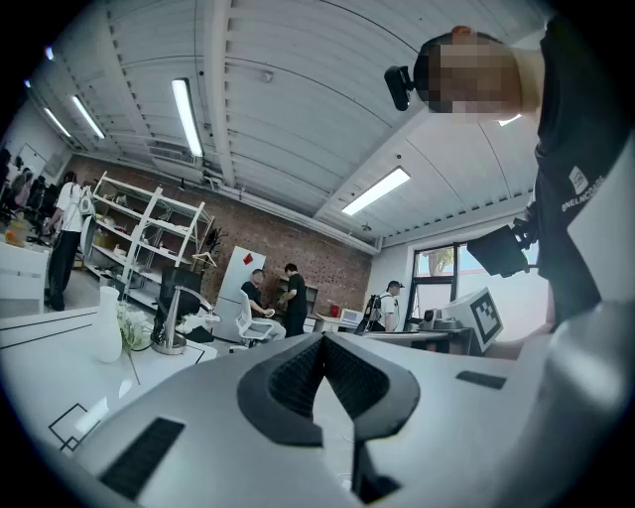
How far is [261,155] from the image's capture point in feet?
6.559

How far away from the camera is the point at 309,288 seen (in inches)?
122.05

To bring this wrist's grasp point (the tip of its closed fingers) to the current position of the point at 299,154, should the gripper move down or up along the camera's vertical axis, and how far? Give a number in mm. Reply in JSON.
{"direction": "up", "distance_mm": 1499}

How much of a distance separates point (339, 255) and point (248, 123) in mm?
3065

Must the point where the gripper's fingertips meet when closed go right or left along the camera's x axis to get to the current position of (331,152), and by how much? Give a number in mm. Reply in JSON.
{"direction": "right", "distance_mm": 140}

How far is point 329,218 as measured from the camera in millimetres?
3415

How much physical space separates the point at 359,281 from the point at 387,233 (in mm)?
1362

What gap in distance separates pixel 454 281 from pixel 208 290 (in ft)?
14.740

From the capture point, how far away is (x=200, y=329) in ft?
3.978

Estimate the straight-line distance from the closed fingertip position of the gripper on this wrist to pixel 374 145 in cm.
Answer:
197.2

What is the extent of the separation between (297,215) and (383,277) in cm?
239.9

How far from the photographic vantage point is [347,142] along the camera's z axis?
1514 millimetres

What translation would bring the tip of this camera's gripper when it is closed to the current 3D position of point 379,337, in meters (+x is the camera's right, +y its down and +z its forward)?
(0.059, 0.039, 0.042)

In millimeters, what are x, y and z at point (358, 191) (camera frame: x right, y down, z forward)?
(629, -1065, 2323)

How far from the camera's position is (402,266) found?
2979mm

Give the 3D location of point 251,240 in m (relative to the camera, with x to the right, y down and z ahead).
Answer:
(-1.393, -0.319, 2.863)

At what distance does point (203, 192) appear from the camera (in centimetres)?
255.7

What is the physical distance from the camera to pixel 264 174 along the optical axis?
241.9 centimetres

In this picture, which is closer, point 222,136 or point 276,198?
point 222,136

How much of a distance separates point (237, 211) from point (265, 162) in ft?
4.011

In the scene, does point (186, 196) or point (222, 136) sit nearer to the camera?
point (222, 136)

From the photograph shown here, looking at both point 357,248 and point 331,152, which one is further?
point 357,248

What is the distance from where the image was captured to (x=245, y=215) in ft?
9.404

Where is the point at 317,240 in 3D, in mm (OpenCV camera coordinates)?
(-80, -360, 3405)

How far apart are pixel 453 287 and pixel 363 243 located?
2.005 metres
